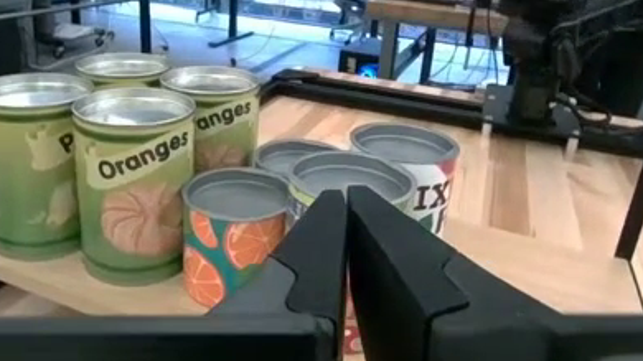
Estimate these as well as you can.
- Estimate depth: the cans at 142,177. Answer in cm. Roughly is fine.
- 29 centimetres
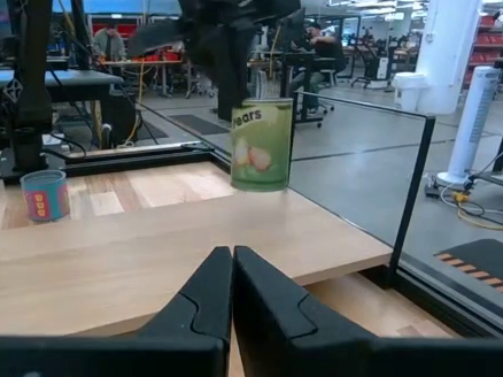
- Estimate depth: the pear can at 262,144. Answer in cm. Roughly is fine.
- 42 centimetres
